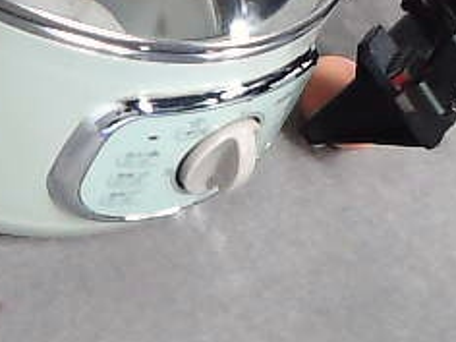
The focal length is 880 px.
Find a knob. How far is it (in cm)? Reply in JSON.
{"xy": [219, 163], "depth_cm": 34.0}
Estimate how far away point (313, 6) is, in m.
0.34
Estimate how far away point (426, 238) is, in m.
0.49
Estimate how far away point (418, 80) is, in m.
0.43
